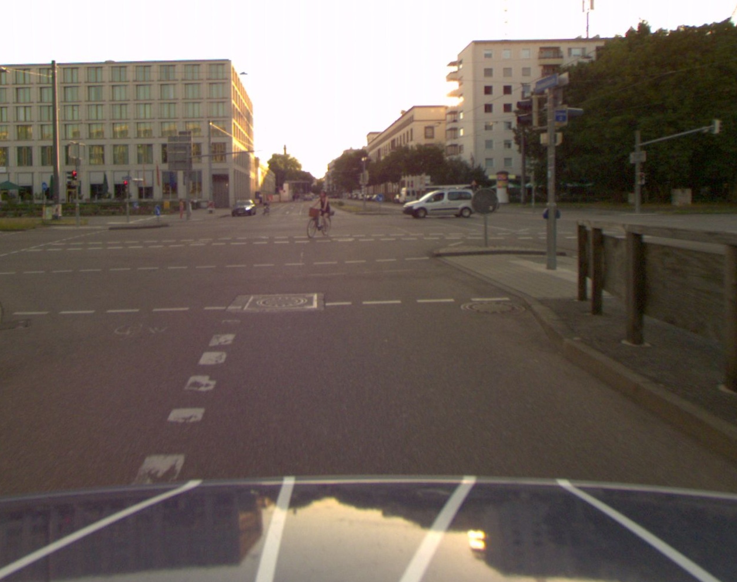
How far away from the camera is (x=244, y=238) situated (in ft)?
66.3

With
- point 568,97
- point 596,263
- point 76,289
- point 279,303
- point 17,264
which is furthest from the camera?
point 568,97

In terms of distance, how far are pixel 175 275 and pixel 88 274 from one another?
7.52 ft

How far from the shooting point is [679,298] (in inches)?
180

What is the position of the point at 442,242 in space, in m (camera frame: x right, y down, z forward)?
(2.14, -1.57, 16.94)

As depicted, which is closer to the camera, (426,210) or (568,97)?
(426,210)

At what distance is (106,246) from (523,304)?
50.6ft

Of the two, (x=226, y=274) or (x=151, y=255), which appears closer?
(x=226, y=274)

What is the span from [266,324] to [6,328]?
3.61 m

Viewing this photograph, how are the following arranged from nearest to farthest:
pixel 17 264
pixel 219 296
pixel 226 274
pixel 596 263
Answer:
pixel 596 263, pixel 219 296, pixel 226 274, pixel 17 264

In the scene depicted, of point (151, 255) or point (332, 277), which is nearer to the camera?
point (332, 277)

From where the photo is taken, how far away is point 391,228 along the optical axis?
2321 cm

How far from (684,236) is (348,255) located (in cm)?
1212

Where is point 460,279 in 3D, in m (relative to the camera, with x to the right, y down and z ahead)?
(1.59, -0.27, 10.25)

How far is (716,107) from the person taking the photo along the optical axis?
44.9 m

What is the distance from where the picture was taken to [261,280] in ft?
35.2

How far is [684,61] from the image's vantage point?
150 ft

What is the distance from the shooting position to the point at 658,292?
15.8ft

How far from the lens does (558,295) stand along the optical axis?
28.1 feet

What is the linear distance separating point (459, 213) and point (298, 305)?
26917 mm

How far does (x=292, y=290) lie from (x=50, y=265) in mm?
8641

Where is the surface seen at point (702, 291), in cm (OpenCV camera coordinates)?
(236, -4, 431)

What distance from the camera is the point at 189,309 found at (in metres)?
7.93
